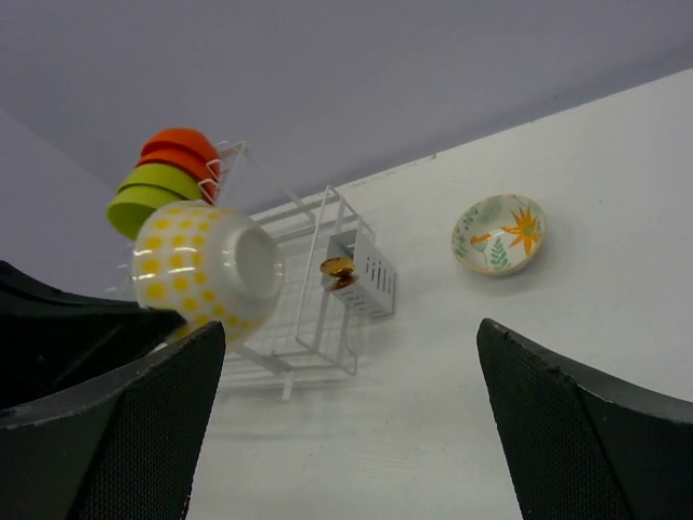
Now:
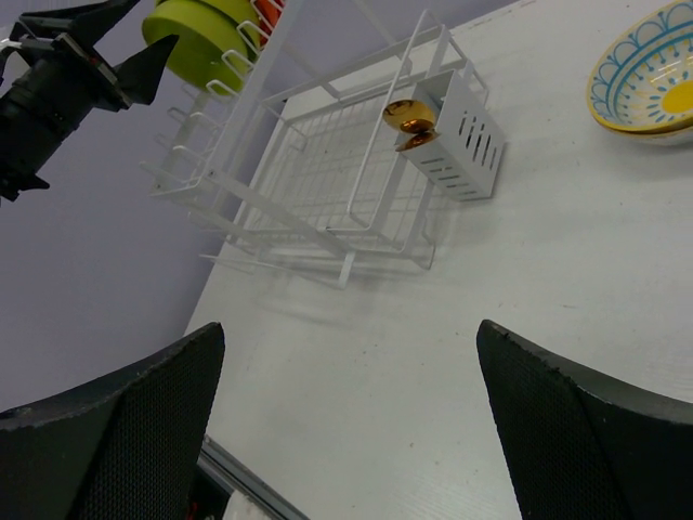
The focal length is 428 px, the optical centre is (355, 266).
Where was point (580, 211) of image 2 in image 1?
[456, 318]
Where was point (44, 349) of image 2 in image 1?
out of view
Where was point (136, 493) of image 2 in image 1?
on the gripper
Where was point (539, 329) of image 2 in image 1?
[446, 406]
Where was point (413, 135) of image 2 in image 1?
[338, 278]
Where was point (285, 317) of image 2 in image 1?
[225, 441]
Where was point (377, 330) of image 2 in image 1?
[319, 434]
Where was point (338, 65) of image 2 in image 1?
[241, 211]
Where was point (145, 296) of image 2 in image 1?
hidden
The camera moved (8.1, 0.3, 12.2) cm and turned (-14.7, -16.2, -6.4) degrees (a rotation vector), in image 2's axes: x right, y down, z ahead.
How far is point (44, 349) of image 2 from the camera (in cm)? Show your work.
Same point in image 1: out of view, so can't triangulate
Depth: about 72.4 cm
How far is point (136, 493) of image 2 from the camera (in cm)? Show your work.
Same point in image 1: it moves with the camera, so can't triangulate
Depth: about 8.7 cm
